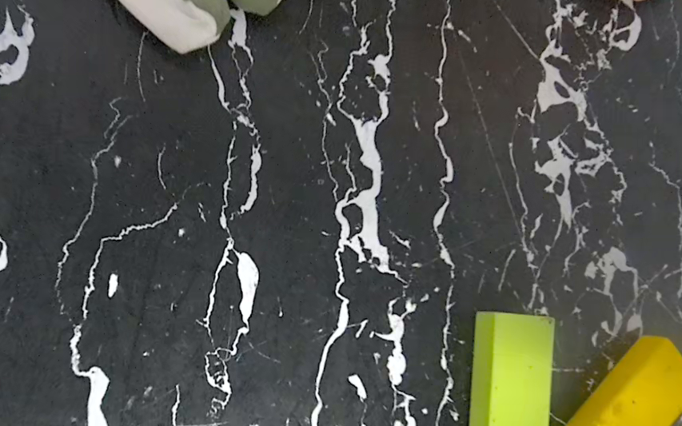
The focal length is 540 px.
- The spot at pixel column 392, row 322 — depth? Round it.
- 0.24 metres
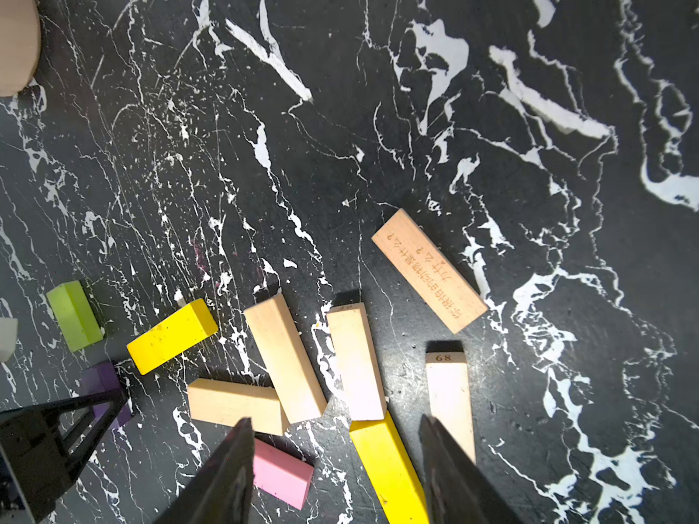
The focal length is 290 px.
- The spot at pixel column 72, row 121 — depth? Round it.
- 0.25 metres
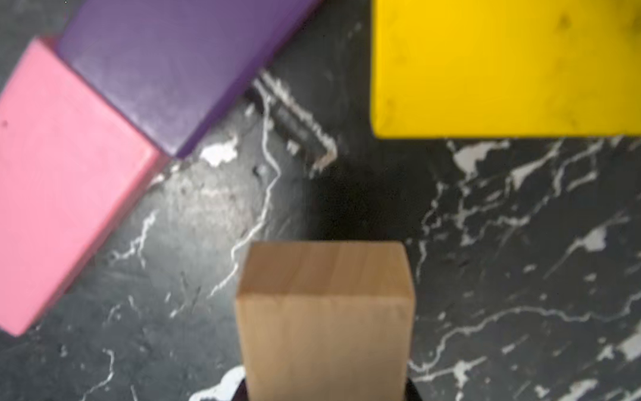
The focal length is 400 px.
- The spot at pixel column 453, row 205 — depth? Round it.
- 0.09 metres
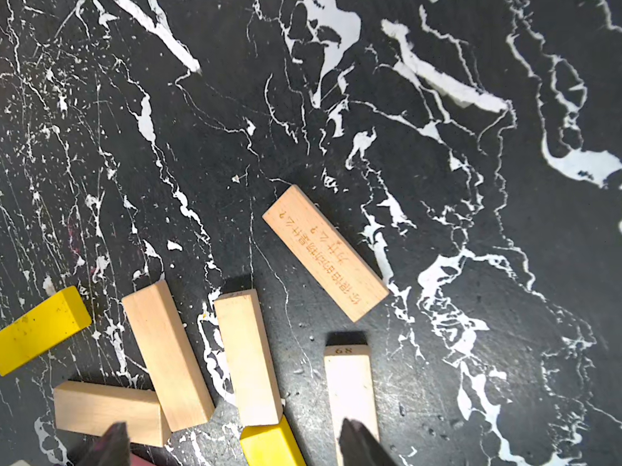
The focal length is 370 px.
- The spot at pixel column 220, row 51 — depth? Round it.
- 0.22 metres
